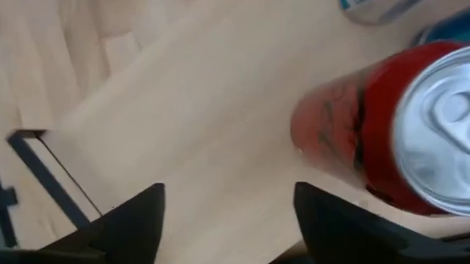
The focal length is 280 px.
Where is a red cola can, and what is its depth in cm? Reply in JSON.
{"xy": [385, 126], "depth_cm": 9.0}
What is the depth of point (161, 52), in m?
0.214
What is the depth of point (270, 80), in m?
0.208
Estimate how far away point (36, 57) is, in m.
0.373
